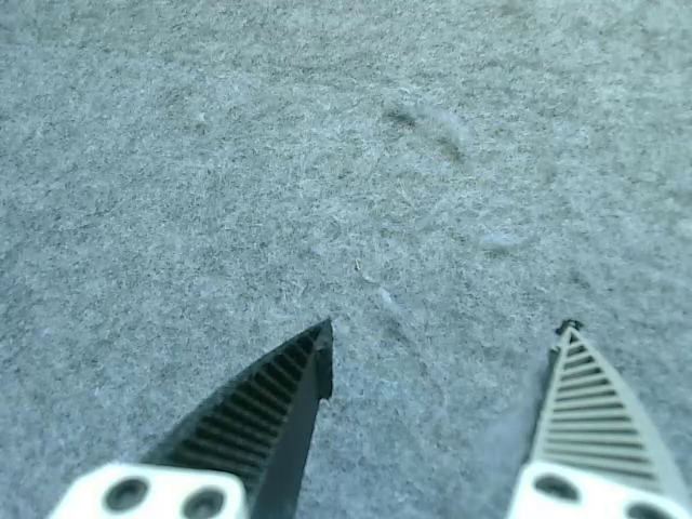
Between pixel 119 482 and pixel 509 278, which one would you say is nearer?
pixel 119 482

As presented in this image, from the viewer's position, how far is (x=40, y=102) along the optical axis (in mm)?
243

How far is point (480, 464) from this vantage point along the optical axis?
143 mm

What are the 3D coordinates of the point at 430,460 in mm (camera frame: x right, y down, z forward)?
(25, 60, 147)

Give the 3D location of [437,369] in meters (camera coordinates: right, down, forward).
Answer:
(0.029, 0.035, 0.155)

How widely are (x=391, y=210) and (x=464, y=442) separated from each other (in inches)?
3.21

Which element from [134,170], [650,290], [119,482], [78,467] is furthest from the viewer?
[134,170]

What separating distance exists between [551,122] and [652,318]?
2.97 inches

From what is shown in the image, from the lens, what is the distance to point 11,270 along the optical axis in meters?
0.209

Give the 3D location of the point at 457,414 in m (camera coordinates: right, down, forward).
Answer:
(0.034, 0.048, 0.149)

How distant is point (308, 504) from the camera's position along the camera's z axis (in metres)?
0.150

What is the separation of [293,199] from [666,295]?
0.129 meters

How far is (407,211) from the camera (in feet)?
0.580

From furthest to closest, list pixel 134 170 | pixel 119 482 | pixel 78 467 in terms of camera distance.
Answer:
1. pixel 134 170
2. pixel 78 467
3. pixel 119 482

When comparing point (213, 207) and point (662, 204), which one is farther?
point (213, 207)

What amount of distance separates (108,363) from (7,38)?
20.7 centimetres

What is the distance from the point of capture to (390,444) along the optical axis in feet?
0.494

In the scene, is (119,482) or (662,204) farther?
(662,204)

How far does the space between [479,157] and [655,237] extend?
62 millimetres

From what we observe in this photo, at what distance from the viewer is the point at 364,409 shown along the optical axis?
156mm

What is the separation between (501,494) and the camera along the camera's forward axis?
0.140 m

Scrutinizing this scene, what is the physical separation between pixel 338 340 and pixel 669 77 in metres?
0.149

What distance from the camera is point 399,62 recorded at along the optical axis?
0.662 ft
